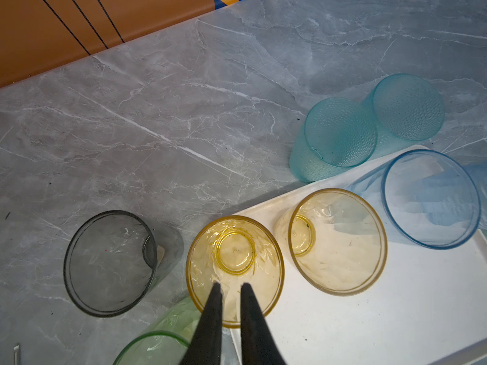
If this picture were projected onto a screen, which side would the frosted blue tumbler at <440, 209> be on for the audience in front: left or right? right
If grasping right here misses the frosted blue tumbler, should the retry be further to the left or right in the camera view? right
Which border of the frame, left or right, lies nearest the tray at <443, 311>? right
